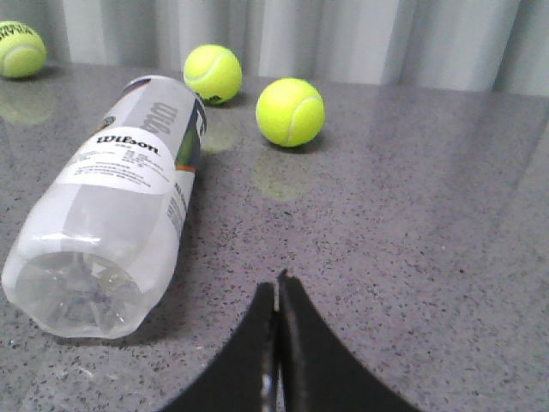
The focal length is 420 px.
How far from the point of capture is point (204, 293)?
248mm

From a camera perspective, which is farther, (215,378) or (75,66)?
(75,66)

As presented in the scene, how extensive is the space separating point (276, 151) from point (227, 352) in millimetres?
343

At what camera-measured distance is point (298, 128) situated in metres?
0.396

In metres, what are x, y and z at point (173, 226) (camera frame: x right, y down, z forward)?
(-0.053, 0.016, 0.231)

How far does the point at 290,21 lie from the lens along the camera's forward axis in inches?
23.49

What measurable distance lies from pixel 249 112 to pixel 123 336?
330mm

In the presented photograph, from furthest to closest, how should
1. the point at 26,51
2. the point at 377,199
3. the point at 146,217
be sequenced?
1. the point at 26,51
2. the point at 377,199
3. the point at 146,217

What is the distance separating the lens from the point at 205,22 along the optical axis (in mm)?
590

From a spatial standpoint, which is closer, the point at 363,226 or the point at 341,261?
the point at 341,261

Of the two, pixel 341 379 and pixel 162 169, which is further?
pixel 162 169

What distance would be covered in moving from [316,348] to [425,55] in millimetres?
648

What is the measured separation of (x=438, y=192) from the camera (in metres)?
0.372

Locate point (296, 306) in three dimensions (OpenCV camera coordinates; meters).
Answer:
(0.006, 0.025, 0.096)

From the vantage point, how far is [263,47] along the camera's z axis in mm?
625

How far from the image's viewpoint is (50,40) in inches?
24.08

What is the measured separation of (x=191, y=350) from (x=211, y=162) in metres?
0.201

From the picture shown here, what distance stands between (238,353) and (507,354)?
20.9 centimetres

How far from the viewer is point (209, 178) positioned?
0.358 metres

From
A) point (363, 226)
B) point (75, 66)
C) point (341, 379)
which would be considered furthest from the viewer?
point (75, 66)

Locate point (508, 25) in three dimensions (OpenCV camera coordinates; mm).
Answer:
(334, -241, 602)

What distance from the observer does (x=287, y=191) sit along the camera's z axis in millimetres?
352

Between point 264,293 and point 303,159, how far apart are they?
309 mm
